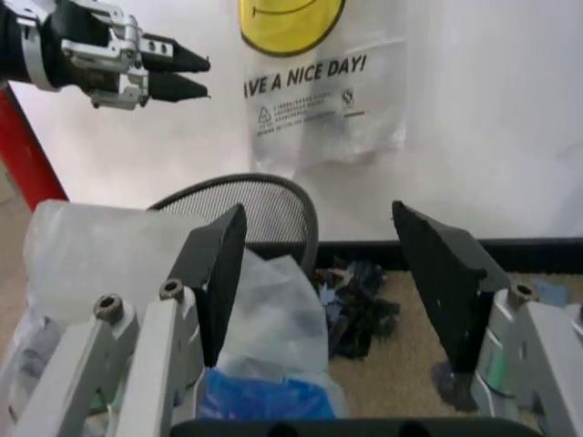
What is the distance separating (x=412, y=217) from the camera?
114 millimetres

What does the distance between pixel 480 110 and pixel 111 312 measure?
48.6 cm

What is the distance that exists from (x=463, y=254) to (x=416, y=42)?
0.394 metres

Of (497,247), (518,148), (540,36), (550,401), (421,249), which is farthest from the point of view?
(497,247)

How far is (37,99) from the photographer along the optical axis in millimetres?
694

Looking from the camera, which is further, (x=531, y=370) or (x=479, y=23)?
(x=479, y=23)

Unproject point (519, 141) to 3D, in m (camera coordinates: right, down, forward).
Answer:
(0.328, -0.085, 0.415)

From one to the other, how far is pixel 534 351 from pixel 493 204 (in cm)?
48.5

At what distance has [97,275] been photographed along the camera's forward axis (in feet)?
0.607

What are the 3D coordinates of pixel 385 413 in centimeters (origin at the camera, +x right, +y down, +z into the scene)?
(13.1, 19.6, 39.7)

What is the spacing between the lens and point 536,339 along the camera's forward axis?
0.201ft

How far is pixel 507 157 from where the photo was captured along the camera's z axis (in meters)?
0.428

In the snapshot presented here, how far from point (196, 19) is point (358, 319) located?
47.0 cm

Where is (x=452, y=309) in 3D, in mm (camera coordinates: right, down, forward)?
(49, 20, 88)

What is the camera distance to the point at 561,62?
0.365 meters

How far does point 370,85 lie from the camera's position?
422 mm

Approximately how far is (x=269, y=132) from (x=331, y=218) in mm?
214

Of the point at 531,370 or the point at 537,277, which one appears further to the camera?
the point at 537,277

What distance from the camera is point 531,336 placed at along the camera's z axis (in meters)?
0.063

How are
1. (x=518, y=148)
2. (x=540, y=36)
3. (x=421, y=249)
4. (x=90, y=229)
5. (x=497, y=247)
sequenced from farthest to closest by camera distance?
1. (x=497, y=247)
2. (x=518, y=148)
3. (x=540, y=36)
4. (x=90, y=229)
5. (x=421, y=249)

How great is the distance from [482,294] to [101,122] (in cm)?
78.2

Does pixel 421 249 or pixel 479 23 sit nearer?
pixel 421 249

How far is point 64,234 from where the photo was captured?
19.7 centimetres
